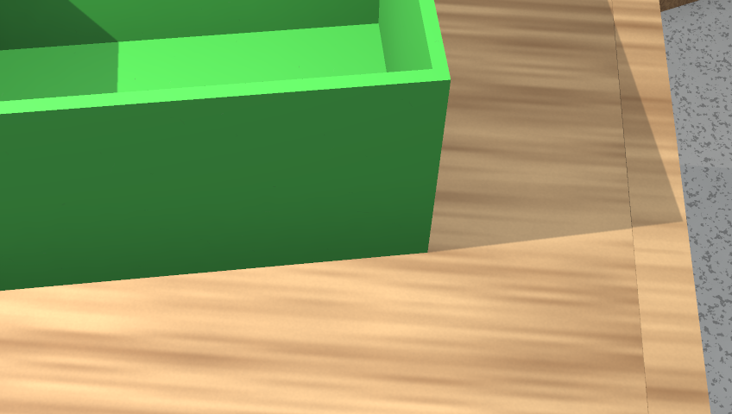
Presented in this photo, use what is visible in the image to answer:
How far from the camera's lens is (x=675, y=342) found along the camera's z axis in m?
0.262

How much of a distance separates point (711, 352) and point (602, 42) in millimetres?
1119

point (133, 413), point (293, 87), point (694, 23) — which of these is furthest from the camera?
point (694, 23)

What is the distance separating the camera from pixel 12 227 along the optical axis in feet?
0.798

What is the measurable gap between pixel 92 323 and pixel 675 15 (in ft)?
5.196

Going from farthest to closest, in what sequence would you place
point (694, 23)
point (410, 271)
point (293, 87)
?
point (694, 23) > point (410, 271) > point (293, 87)

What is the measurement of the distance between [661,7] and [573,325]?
1.523m

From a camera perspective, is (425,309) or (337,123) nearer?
(337,123)

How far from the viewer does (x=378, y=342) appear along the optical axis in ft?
0.856

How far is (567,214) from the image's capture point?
11.20 inches

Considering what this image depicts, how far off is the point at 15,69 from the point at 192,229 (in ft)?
0.315

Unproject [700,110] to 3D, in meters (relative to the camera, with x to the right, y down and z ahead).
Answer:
(0.528, -0.152, 1.573)

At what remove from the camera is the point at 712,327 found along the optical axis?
1.361 metres

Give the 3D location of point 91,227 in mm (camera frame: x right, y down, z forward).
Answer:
(-68, 5, 247)

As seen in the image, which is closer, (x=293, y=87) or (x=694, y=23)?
(x=293, y=87)

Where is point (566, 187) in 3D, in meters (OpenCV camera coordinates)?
(0.058, -0.006, 0.290)

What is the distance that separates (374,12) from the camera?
0.316 meters

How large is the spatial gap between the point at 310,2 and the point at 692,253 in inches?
48.23

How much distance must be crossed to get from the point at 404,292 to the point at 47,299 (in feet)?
0.313

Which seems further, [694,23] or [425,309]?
[694,23]

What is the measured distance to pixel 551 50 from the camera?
31.9 cm

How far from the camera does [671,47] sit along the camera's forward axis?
1646 millimetres

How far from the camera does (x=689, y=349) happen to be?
0.261 meters
